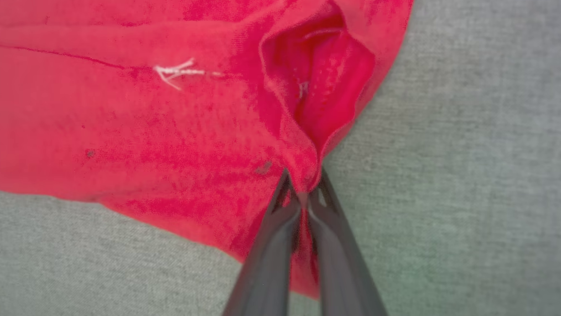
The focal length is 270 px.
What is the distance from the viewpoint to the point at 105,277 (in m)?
0.13

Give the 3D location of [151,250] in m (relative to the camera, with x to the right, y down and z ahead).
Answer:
(-0.056, 0.040, 0.120)

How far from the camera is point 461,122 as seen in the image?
0.294 feet

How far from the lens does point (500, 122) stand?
0.285 feet

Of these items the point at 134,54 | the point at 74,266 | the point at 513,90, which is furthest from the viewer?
the point at 74,266

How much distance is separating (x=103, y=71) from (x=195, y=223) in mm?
72

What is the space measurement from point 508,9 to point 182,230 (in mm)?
148

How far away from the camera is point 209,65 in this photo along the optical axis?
0.10 m

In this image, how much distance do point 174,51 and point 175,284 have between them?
0.10m

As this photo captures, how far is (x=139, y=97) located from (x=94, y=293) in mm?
96

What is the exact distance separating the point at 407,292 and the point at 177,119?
110mm

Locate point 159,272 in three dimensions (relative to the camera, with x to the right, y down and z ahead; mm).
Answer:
(-53, 50, 121)

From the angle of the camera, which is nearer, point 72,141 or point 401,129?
point 401,129

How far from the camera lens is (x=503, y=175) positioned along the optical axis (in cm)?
8.8

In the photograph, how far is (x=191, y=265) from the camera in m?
0.12

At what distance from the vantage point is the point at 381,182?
9.6 cm

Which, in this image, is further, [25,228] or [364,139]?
[25,228]

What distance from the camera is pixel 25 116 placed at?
120 millimetres

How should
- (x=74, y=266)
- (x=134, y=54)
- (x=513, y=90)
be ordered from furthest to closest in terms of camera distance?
(x=74, y=266) → (x=134, y=54) → (x=513, y=90)

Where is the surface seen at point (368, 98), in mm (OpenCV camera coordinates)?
(32, -21, 95)

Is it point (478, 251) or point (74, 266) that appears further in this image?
point (74, 266)

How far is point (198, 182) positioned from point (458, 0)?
117 millimetres

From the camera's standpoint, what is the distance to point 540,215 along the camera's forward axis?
86 mm
